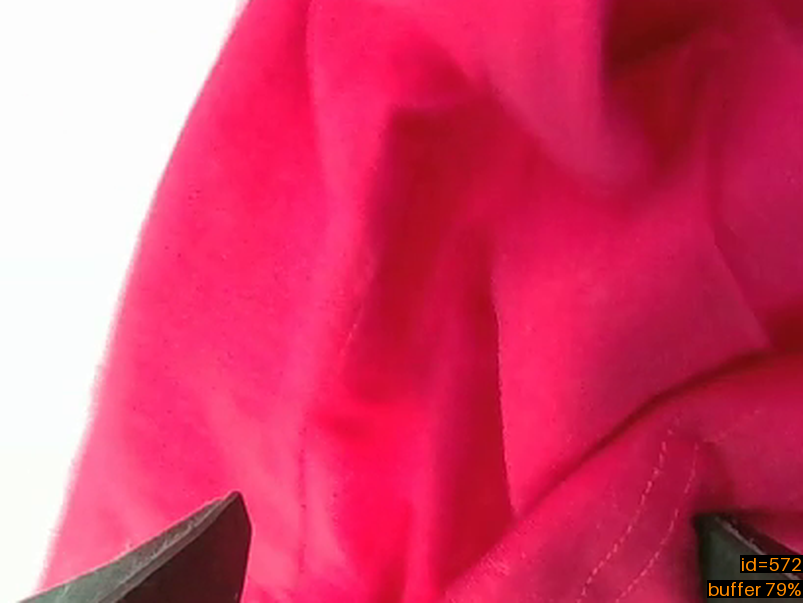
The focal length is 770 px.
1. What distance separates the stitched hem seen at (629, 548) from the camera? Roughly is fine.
Looks like 127 mm.
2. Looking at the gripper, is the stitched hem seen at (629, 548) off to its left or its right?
I'm going with right.
